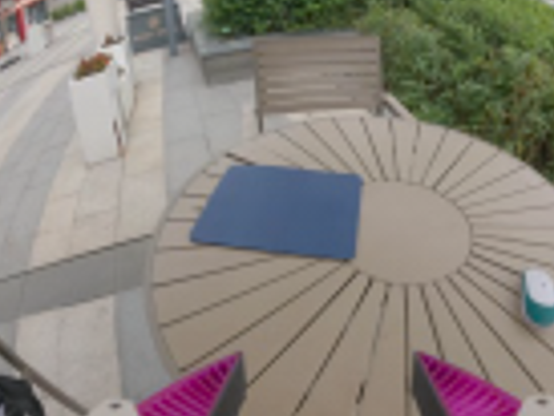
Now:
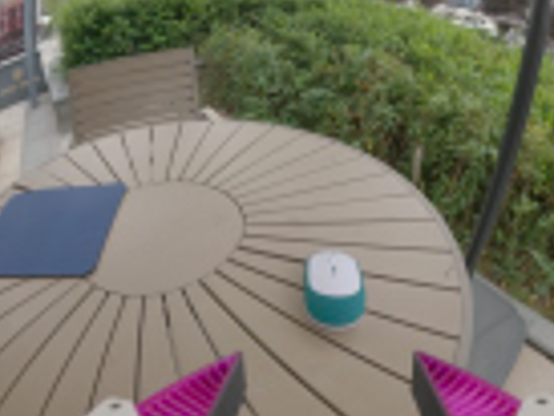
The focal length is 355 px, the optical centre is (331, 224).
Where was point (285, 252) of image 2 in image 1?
[503, 262]
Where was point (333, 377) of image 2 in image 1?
[536, 361]
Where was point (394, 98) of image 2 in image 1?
[546, 107]
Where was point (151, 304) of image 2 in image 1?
[412, 294]
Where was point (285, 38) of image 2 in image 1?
[442, 26]
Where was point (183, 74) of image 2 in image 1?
[370, 61]
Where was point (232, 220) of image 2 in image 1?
[461, 227]
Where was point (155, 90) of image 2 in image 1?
[341, 72]
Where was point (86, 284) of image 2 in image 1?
[350, 268]
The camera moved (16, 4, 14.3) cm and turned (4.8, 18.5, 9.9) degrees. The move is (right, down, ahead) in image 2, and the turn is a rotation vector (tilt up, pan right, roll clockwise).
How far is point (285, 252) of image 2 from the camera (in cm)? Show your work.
Match in image 1: (503, 262)
Lens distortion: too large to triangulate
Estimated depth ≈ 41.4 cm
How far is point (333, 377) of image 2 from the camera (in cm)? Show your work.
Match in image 1: (536, 361)
Lens distortion: too large to triangulate
Estimated depth ≈ 28.7 cm
